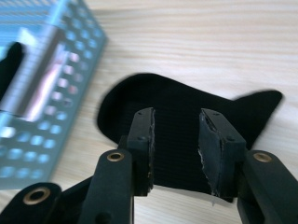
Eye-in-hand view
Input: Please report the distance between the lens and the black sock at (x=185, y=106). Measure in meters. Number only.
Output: 0.193
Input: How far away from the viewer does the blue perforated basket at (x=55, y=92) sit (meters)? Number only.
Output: 0.200
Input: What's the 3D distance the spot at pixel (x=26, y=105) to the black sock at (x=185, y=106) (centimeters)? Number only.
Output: 13.3
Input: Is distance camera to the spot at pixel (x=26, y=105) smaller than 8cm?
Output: no
